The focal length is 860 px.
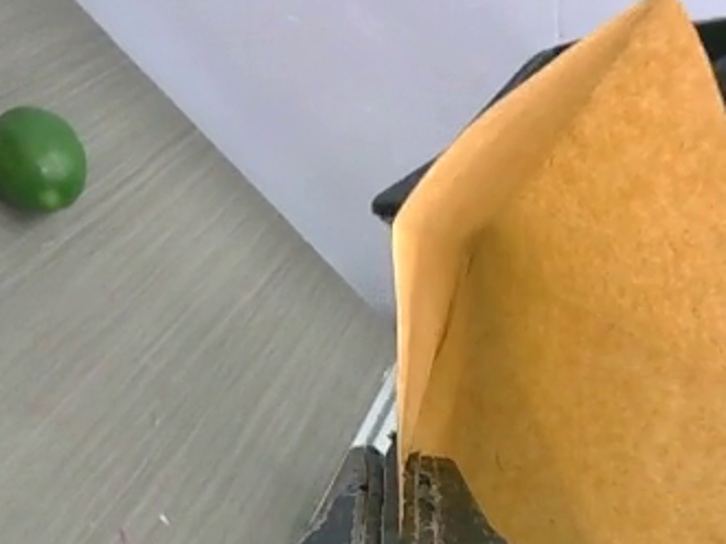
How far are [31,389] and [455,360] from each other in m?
0.51

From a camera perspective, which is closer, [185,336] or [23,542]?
[23,542]

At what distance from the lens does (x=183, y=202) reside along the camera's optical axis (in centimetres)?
78.9

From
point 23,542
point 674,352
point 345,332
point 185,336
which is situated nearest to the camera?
point 674,352

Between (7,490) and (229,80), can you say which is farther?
(229,80)

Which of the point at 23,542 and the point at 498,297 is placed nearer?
the point at 498,297

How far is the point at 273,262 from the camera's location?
82.8 cm

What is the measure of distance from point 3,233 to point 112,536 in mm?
235

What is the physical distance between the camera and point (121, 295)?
68.6 cm

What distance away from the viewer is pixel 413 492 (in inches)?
4.48

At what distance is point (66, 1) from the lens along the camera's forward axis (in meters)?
0.83

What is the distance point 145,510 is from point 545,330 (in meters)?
0.51

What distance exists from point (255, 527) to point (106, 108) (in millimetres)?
391

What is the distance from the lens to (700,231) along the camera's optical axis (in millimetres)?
134

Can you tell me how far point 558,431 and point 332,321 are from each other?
2.320 ft

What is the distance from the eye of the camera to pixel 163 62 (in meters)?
0.86

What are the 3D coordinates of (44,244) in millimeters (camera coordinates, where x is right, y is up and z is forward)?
(-236, 19, 662)

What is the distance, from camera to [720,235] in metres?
0.13

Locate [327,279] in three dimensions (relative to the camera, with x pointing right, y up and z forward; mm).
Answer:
(-34, -9, 872)

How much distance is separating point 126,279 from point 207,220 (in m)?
0.12

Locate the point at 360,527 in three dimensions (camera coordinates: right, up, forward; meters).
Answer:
(0.000, -0.030, 0.100)

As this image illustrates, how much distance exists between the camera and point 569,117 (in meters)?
0.14

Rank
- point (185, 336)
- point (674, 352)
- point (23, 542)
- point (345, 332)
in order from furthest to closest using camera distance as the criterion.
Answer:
point (345, 332)
point (185, 336)
point (23, 542)
point (674, 352)
